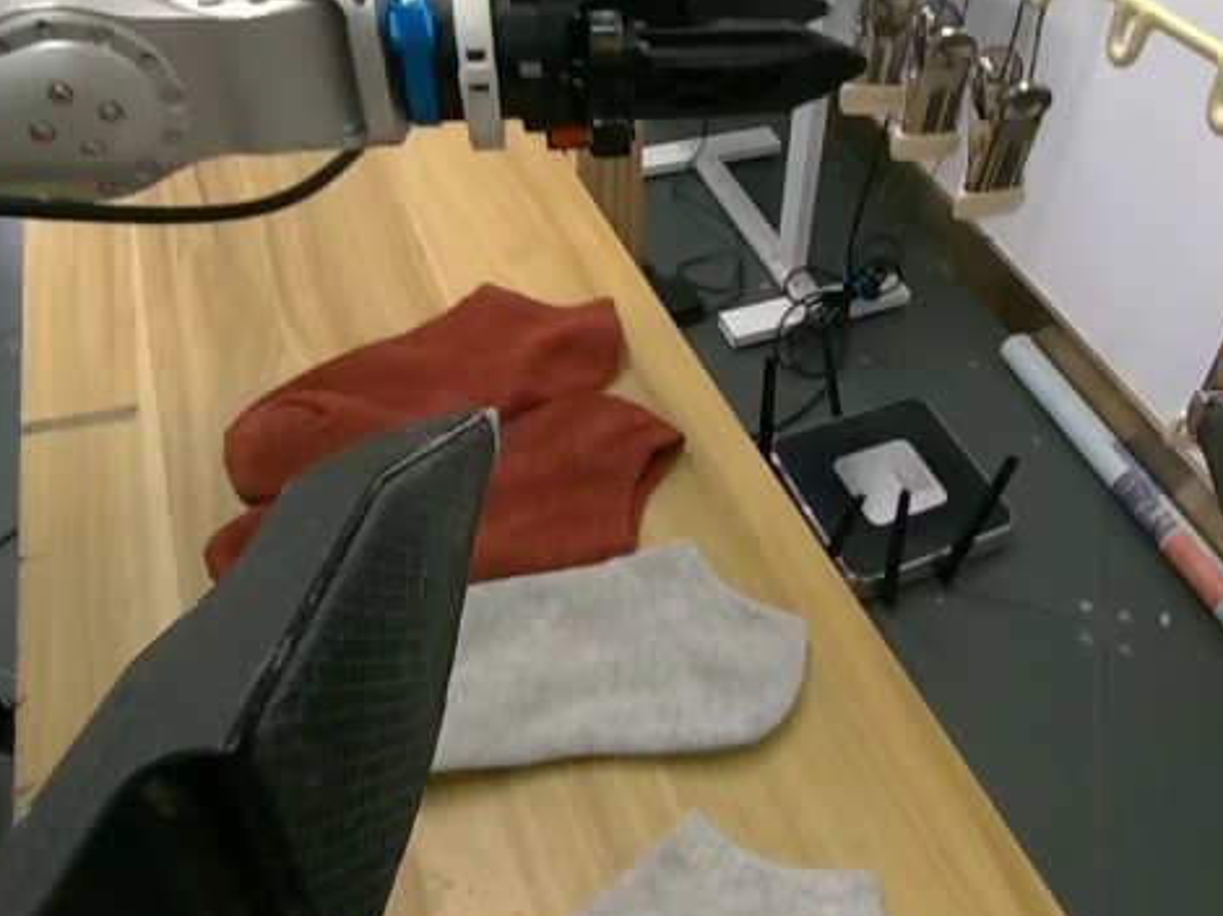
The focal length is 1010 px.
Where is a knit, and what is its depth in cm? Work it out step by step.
Pixel: (631, 654)
Edges: (609, 562), (624, 752)
Size in pixels = √((624 - 609)² + (752 - 562)²) = 191 px
True size ≈ 7.5 cm
Distance = focal length × true size / size in pixels = 1010 × 7.5 / 191 = 39.7 cm
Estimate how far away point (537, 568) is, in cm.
41.0
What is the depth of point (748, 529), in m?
0.448
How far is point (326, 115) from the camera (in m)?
0.291
